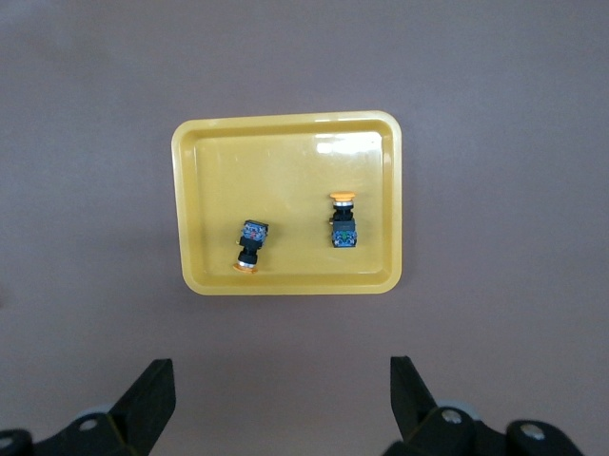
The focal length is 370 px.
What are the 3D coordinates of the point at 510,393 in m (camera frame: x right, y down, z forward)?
(0.321, 0.259, 0.575)

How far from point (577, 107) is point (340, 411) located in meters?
0.58

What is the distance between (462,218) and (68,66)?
0.64 metres

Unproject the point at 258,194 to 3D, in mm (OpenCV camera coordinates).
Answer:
(-74, -54, 566)

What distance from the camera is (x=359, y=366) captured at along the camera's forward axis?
59.2cm

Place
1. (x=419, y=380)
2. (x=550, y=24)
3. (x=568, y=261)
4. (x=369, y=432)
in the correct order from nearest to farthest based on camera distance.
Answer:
(x=419, y=380) < (x=550, y=24) < (x=568, y=261) < (x=369, y=432)

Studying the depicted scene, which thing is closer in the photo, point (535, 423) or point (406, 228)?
point (535, 423)

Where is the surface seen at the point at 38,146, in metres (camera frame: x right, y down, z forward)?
(-0.431, -0.133, 0.586)

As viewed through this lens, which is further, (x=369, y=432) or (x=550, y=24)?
(x=369, y=432)

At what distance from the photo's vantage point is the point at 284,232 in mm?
571

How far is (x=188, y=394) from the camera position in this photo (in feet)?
2.06

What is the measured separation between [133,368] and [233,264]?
262 millimetres

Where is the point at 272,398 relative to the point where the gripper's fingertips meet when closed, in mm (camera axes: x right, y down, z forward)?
(-46, 224, 450)

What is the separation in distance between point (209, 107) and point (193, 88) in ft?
0.12

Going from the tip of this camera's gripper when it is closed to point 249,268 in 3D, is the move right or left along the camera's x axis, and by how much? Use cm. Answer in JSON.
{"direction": "left", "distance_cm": 7.5}

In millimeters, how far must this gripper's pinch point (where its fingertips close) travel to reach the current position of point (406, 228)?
425

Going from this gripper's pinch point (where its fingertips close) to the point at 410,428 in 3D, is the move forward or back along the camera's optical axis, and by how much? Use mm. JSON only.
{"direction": "back", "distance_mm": 46}

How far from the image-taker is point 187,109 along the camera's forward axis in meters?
0.56

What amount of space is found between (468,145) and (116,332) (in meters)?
0.64

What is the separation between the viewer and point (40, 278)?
62.1 cm

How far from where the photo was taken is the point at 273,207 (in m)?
0.57

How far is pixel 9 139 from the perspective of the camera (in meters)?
0.59

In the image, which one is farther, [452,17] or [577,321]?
[577,321]

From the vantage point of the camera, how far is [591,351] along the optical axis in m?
0.55

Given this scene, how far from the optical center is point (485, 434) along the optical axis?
10.2 cm

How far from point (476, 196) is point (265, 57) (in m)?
0.37

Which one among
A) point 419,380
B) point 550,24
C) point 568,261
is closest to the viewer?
point 419,380
